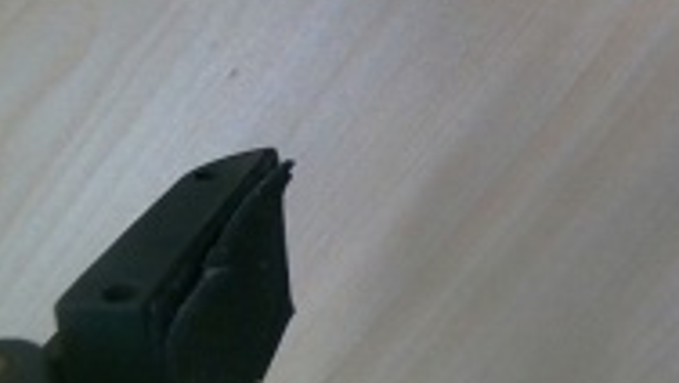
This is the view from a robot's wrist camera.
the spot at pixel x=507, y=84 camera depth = 18.5cm
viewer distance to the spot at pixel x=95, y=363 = 7.0cm
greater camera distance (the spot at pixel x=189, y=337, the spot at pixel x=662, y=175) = The spot at pixel x=662, y=175
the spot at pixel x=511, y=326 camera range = 19.1cm
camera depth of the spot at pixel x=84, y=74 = 19.7cm
